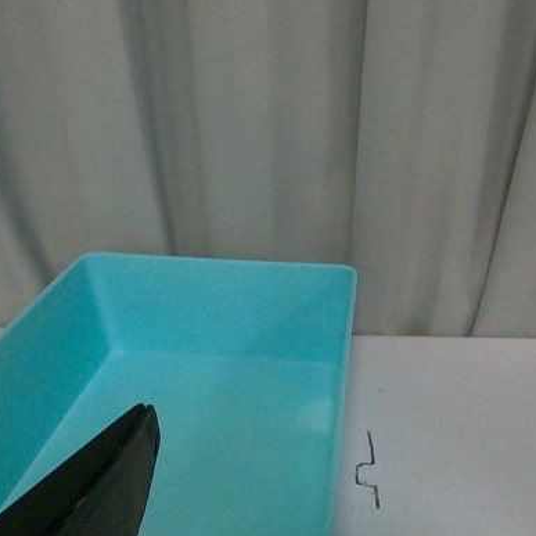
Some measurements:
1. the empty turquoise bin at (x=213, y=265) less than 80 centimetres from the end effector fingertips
Yes.
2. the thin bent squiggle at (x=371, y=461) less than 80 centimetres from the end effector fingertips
Yes.
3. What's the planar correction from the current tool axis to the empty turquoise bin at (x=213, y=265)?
9.9 centimetres left, then 14.4 centimetres down.
